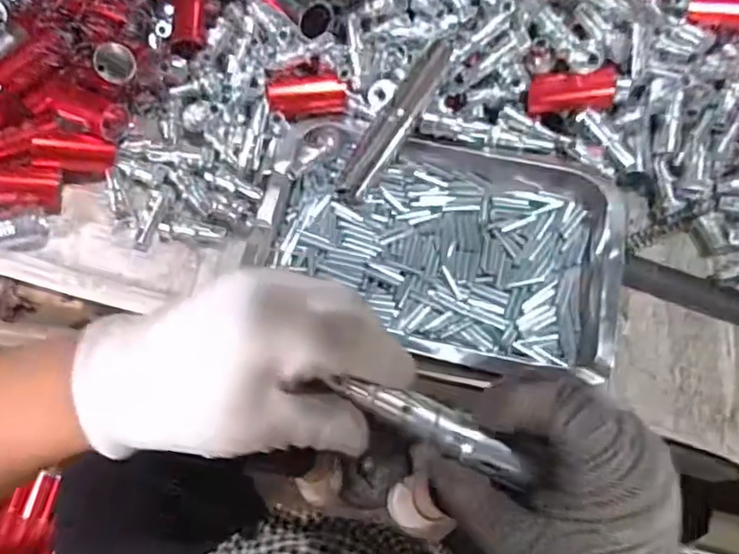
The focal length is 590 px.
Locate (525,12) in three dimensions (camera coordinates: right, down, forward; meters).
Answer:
(0.116, -0.199, 0.456)

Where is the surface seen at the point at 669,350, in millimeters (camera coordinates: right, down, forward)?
(209, 51, 435)

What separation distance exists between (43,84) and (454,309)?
0.366m

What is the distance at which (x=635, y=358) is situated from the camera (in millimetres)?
432

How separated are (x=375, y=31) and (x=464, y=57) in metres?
0.071

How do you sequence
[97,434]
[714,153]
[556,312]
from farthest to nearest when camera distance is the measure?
[714,153] > [556,312] > [97,434]

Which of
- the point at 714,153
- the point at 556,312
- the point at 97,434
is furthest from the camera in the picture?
the point at 714,153

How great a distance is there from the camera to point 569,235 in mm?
460

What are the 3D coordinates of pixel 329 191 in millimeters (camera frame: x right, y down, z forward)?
(-32, -67, 462)

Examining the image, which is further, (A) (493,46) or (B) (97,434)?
(A) (493,46)

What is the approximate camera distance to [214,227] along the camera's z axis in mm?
447

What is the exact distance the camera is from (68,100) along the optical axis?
46.0 cm

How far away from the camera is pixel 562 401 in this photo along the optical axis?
24.3 cm

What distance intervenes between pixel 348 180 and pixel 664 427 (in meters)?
0.272

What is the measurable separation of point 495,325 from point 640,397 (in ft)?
0.349

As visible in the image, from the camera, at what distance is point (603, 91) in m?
0.461

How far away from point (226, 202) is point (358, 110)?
12.6 cm

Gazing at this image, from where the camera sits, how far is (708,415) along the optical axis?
415mm

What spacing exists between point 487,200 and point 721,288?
0.591ft

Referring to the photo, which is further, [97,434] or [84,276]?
[84,276]

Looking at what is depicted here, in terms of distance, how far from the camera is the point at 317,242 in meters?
0.442

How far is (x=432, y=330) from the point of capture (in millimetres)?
424

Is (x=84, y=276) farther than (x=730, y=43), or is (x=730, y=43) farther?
(x=730, y=43)
